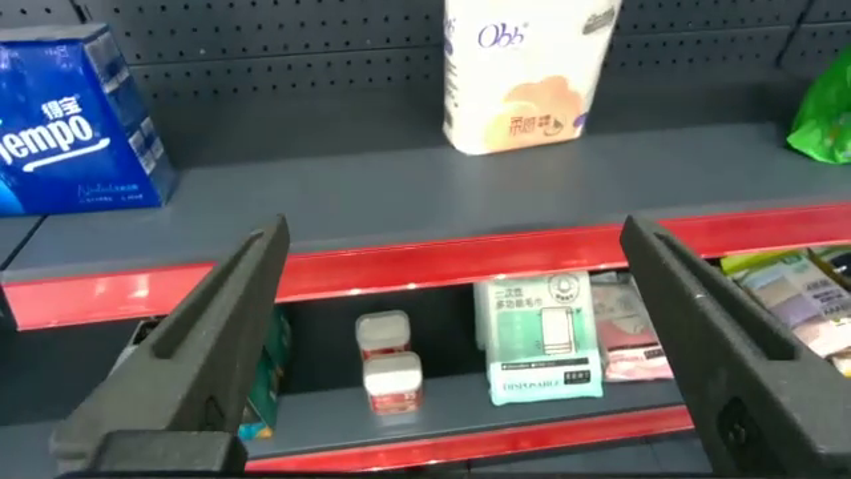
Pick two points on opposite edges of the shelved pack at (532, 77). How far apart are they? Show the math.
Actual span ≈ 15.0 cm
Edge pixels: (444, 77), (599, 77)
Span in pixels = 599 − 444 = 155 px
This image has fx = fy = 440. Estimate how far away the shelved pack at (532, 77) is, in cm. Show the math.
Depth = focal length × actual span / span in pixels = 440 × 15.0 / 155 = 42.6 cm
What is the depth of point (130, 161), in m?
0.38
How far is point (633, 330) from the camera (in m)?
0.75
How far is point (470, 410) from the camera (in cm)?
69.3
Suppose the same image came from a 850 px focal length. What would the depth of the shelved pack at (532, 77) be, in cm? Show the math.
Depth = focal length × actual span / span in pixels = 850 × 15.0 / 155 = 82.3 cm
